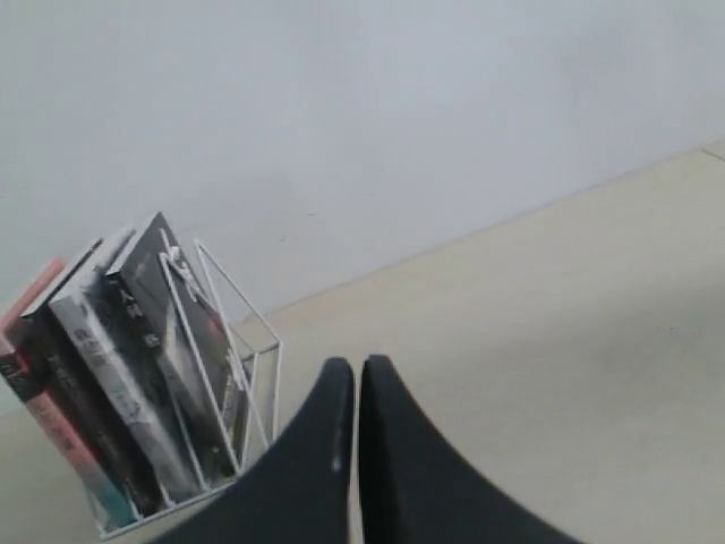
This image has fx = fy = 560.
Tell me the distance from the viewpoint to the surface at <182, 434>. Answer in cm.
Answer:
about 47.6cm
The surface at <333, 282> vs the surface at <382, 36>: is the first one nearer the camera? Reply YES or NO.
Answer:
NO
I want to know how far the surface at <495, 34> is from the camera. Answer in cm.
Answer:
about 59.8cm
What depth does the camera see the surface at <515, 53> at (cm)?
Answer:
about 60.7cm
